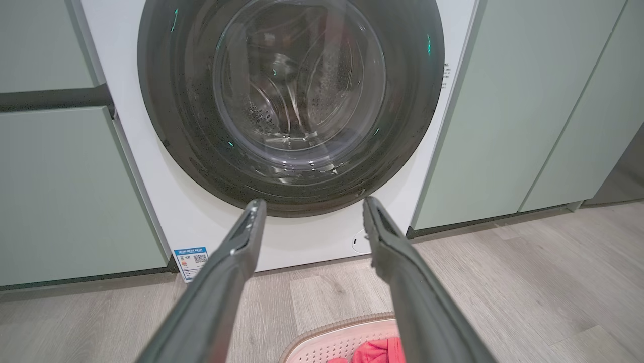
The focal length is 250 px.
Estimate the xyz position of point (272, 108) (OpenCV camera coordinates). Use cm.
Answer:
(-8.8, -12.1, 45.3)

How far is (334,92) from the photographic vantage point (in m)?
0.460

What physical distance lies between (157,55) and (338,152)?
1.090 feet

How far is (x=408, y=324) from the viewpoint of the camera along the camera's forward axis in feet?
0.208

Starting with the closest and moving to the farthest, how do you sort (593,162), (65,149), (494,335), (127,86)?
(127,86), (65,149), (494,335), (593,162)

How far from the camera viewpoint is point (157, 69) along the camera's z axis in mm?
331

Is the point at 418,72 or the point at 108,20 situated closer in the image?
the point at 108,20

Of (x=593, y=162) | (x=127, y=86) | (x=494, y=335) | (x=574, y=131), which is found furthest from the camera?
(x=593, y=162)

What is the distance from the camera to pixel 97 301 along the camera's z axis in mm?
581

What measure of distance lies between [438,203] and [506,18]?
44.6cm

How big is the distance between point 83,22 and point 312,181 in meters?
0.416

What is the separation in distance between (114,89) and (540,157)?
1031 mm

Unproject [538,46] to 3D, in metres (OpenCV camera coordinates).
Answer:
(0.476, -0.279, 0.517)

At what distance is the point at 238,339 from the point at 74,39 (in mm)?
605

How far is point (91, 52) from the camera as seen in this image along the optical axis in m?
0.328

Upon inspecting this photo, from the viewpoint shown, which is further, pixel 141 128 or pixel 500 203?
pixel 500 203

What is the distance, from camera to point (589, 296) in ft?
2.088

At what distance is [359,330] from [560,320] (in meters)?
0.553

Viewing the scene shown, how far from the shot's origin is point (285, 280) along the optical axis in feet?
2.147

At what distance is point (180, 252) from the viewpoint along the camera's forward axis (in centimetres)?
54.7

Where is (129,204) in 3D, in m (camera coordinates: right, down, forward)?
(-0.373, 0.060, 0.469)

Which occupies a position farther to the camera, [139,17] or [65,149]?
[65,149]

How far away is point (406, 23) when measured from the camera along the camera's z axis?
38.1 centimetres
